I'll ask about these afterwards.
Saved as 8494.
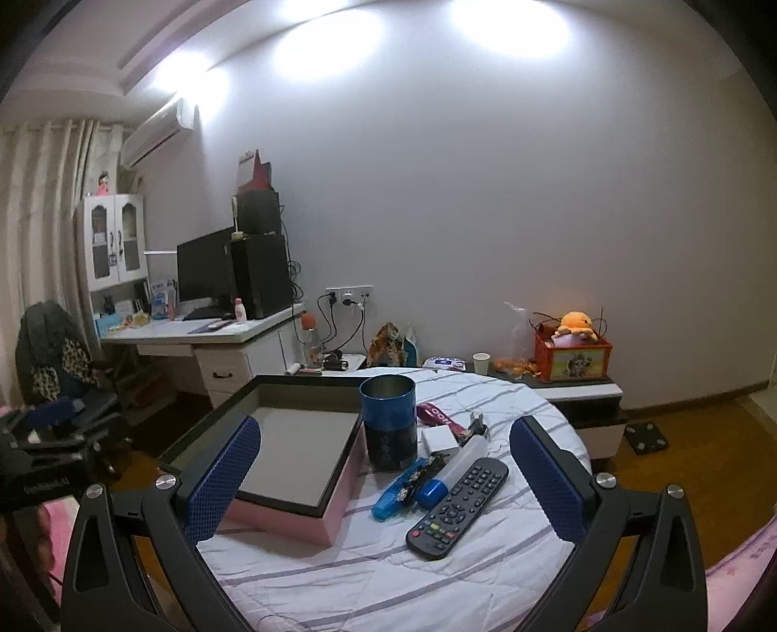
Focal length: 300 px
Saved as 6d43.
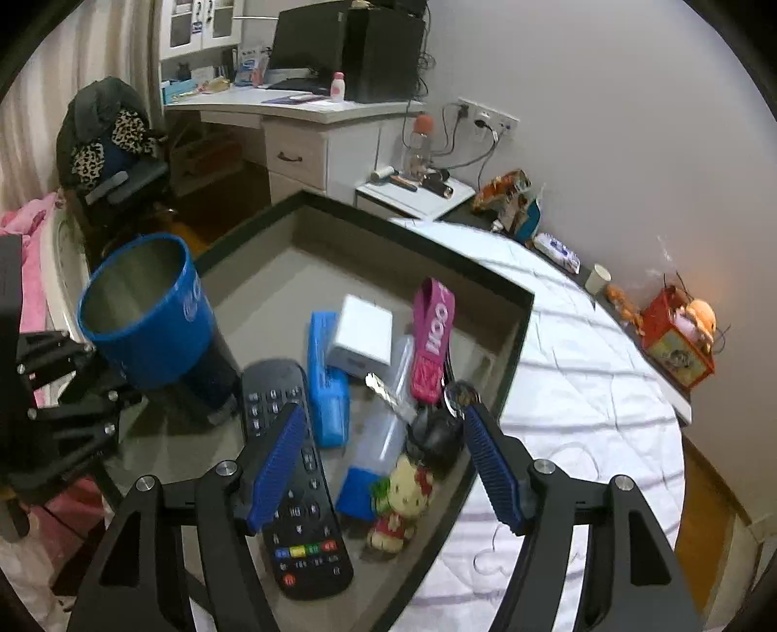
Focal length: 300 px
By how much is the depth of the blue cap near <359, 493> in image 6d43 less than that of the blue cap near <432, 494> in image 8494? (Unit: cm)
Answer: 13.1
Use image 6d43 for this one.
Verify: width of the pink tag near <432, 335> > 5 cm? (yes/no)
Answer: no
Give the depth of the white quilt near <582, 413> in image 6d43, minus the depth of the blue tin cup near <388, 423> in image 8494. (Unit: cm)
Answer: -10.7
